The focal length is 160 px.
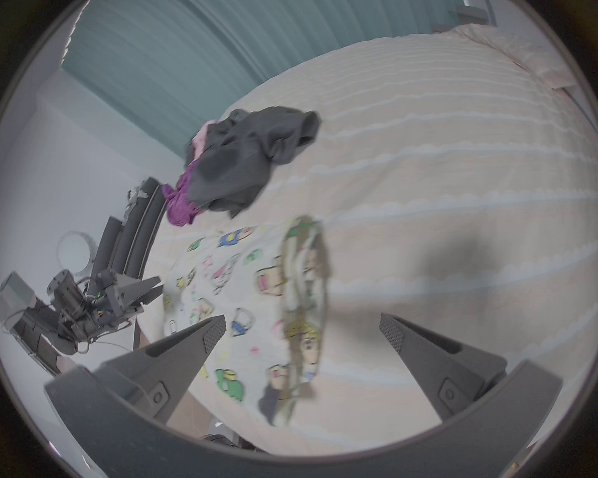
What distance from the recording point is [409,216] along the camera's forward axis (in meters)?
0.14

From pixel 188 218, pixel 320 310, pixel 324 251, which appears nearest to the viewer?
pixel 320 310

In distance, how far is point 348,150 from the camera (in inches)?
8.15

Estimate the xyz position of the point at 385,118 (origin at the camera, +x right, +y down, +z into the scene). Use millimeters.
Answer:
(137, -189, 197)

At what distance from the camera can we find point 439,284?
0.347 ft

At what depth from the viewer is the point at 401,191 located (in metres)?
0.15

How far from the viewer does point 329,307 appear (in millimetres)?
146

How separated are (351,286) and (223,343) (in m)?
0.15

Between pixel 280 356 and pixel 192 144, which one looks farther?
pixel 192 144

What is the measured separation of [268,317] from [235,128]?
0.37 meters

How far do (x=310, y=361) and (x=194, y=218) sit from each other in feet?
1.38

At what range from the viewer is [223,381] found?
12.4cm

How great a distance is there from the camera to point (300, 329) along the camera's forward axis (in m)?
0.13

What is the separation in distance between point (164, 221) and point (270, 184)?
60.3cm

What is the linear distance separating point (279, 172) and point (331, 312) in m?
0.23

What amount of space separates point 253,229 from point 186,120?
2.00 meters

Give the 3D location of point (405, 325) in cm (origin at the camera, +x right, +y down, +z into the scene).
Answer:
(5.3, 4.3, 6.5)

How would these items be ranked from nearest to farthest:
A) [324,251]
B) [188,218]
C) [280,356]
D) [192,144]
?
[280,356] → [324,251] → [188,218] → [192,144]

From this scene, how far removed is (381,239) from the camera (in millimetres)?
145

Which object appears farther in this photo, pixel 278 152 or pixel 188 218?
pixel 188 218

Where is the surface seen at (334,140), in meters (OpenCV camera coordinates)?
(0.056, -0.157, 0.229)

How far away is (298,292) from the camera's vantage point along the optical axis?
13.6 centimetres

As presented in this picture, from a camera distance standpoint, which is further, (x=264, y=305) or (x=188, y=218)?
(x=188, y=218)
